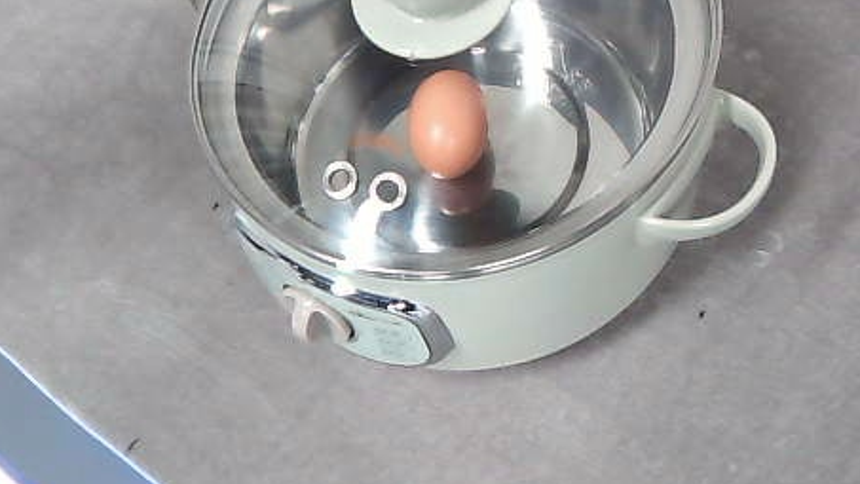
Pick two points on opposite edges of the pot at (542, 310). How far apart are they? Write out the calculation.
Physical size: about 25.4 cm
Opposite edges: (200, 137), (775, 137)
Size in pixels = 775 - 200 = 575 px
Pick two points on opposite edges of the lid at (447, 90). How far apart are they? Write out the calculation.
Physical size: about 23.6 cm
Opposite edges: (192, 90), (709, 90)
Size in pixels = 709 - 192 = 517 px
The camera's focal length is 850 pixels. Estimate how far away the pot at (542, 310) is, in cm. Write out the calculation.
Distance = focal length * physical size / size in pixels = 850 * 25.4 / 575 = 37.5 cm
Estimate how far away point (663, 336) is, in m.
0.466
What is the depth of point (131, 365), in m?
0.516
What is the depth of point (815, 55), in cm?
50.6
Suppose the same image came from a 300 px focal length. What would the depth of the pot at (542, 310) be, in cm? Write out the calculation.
Distance = focal length * physical size / size in pixels = 300 * 25.4 / 575 = 13.3 cm
